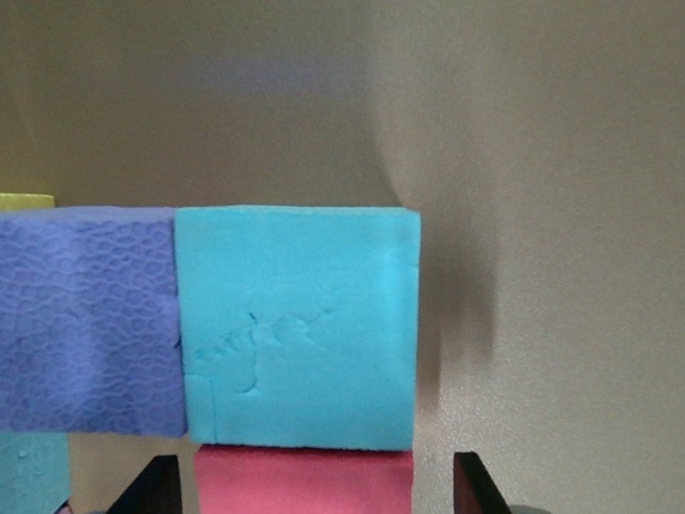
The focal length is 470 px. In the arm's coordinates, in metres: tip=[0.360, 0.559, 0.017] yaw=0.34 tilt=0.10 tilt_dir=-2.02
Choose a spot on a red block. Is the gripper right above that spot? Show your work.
Red block: at (304, 512)
Where the gripper would land: (317, 459)
Error right in the picture ≈ 0.001 m
Error up in the picture ≈ 0.007 m (as if seen from straight overhead; perspective puts the point's pixel below the landing spot)
Picture right, in the arm's axes = (cos(yaw), sin(yaw)) = (cos(0.34), sin(0.34)) = (0.943, 0.333)
Picture up, in the arm's axes = (-sin(yaw), cos(yaw)) = (-0.333, 0.943)
Move = error right × picture right + error up × picture up = 0.001 × (0.943, 0.333) + 0.007 × (-0.333, 0.943) = (-0.001, 0.007) m
New position = tip + move = (0.360, 0.559) + (-0.001, 0.007) = (0.359, 0.566) m
Length of the move = √((-0.001)² + 0.007²) = 0.007 m
Lined up (within 0.02 m)? 0.007 < 0.02, so yes
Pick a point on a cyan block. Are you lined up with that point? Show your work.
Cyan block: at (296, 323)
Where the gripper would land: (317, 459)
Error right in the picture ≈ 0.001 m
Error up in the picture ≈ 0.059 m
Picture right, in the arm's axes = (cos(yaw), sin(yaw)) = (cos(0.34), sin(0.34)) = (0.943, 0.333)
Picture up, in the arm's axes = (-sin(yaw), cos(yaw)) = (-0.333, 0.943)
Move = error right × picture right + error up × picture up = 0.001 × (0.943, 0.333) + 0.059 × (-0.333, 0.943) = (-0.019, 0.056) m
New position = tip + move = (0.360, 0.559) + (-0.019, 0.056) = (0.341, 0.615) m
Length of the move = √((-0.019)² + 0.056²) = 0.059 m
Lined up (within 0.02 m)? 0.059 ≥ 0.02, so no
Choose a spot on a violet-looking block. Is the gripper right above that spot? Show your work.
Violet-looking block: at (77, 318)
Where the gripper would land: (317, 459)
Error right in the picture ≈ -0.054 m
Error up in the picture ≈ 0.061 m
Picture right, in the arm's axes = (cos(yaw), sin(yaw)) = (cos(0.34), sin(0.34)) = (0.943, 0.333)
Picture up, in the arm's axes = (-sin(yaw), cos(yaw)) = (-0.333, 0.943)
Move = error right × picture right + error up × picture up = -0.054 × (0.943, 0.333) + 0.061 × (-0.333, 0.943) = (-0.071, 0.040) m
New position = tip + move = (0.360, 0.559) + (-0.071, 0.040) = (0.289, 0.599) m
Length of the move = √((-0.071)² + 0.040²) = 0.081 m
Lined up (within 0.02 m)? 0.081 ≥ 0.02, so no
